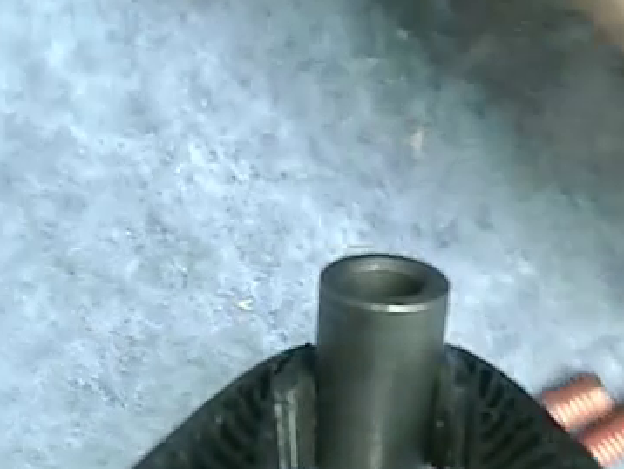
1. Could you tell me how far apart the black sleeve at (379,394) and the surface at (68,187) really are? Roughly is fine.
Roughly 8 cm in a straight line.
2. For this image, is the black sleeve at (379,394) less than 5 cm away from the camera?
No.
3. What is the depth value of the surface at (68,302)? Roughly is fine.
Depth: 17 cm.
